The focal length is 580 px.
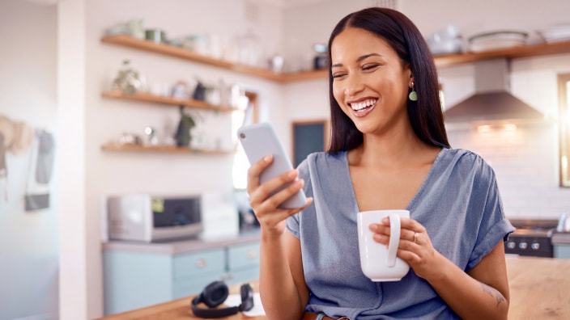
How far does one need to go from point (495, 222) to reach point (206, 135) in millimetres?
3998

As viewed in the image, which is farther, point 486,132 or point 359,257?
point 486,132

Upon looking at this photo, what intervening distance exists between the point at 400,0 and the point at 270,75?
142 centimetres

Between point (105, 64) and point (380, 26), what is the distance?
3336 millimetres

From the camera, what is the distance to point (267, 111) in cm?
590

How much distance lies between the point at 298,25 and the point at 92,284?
11.3 feet

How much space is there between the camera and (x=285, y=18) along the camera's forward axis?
6207mm

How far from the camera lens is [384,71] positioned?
1215 millimetres

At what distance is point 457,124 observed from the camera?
15.6 feet

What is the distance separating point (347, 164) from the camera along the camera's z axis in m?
1.37

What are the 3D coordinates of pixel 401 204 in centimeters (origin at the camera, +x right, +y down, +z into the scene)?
(25, 10, 126)

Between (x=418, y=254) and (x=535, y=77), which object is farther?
(x=535, y=77)

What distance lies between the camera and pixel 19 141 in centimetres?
454

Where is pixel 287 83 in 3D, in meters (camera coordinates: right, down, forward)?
(0.02, -0.81, 6.14)

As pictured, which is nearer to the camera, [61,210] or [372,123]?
[372,123]

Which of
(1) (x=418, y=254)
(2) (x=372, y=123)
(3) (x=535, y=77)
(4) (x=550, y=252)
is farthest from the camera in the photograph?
(3) (x=535, y=77)

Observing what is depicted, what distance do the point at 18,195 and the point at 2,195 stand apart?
132 mm

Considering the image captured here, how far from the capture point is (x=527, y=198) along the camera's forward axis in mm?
4840

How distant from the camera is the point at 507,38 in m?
4.66

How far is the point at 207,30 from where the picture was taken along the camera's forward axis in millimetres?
5191

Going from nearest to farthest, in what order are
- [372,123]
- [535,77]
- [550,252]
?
[372,123], [550,252], [535,77]

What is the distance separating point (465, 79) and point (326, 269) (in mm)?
4263

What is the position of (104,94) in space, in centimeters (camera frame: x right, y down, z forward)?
(-128, -46, 412)
